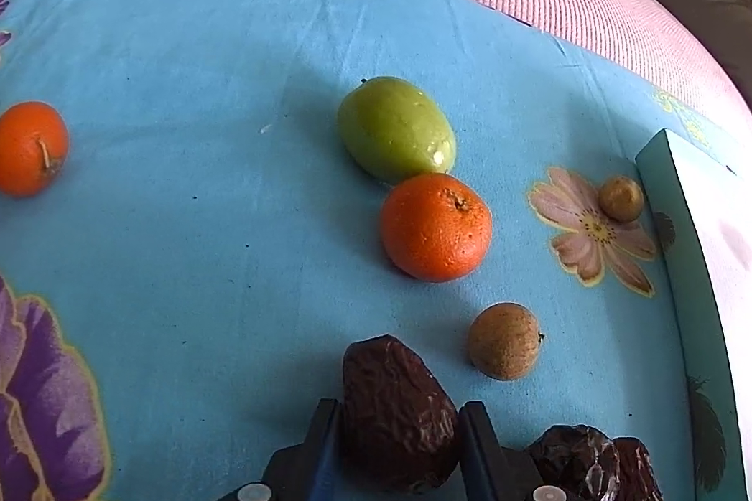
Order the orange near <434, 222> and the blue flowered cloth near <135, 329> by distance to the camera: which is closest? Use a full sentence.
Comparing the orange near <434, 222> with the blue flowered cloth near <135, 329>, the nearer to the camera is the blue flowered cloth.
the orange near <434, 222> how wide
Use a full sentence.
The physical width of the orange near <434, 222> comes out to 38 millimeters.
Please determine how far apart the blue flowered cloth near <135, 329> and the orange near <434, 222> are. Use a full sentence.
Going straight from the blue flowered cloth near <135, 329> to the orange near <434, 222> covers 99 millimeters.
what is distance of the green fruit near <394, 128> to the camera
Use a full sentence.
From the viewpoint of this photo, the green fruit near <394, 128> is 153 millimeters away.
